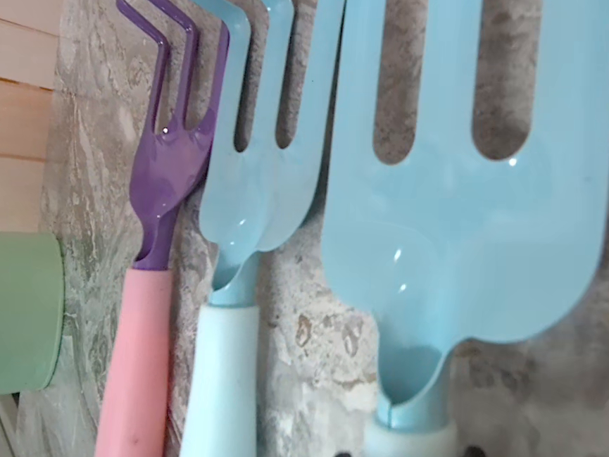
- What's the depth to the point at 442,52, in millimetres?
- Looks like 100 millimetres.
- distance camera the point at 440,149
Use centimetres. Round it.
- Maybe 10 centimetres.
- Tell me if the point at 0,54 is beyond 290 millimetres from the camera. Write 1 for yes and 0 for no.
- 1
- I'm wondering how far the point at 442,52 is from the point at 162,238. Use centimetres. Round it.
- Approximately 15 centimetres.
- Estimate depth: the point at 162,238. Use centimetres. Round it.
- Roughly 21 centimetres.
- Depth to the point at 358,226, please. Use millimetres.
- Its depth is about 121 millimetres.
